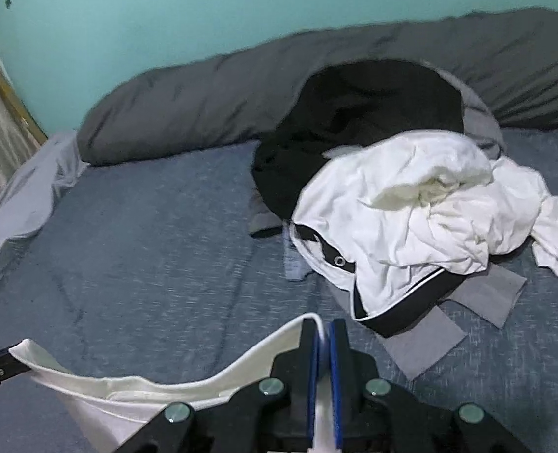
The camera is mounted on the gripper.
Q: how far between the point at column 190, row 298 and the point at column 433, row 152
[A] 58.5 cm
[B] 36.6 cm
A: [B]
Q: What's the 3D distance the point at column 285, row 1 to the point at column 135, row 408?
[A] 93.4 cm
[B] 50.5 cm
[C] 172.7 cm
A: [A]
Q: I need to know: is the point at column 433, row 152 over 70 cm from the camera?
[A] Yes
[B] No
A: [B]
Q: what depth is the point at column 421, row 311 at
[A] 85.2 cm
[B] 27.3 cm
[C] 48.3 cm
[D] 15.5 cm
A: [B]
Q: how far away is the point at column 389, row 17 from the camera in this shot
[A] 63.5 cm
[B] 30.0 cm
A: [A]
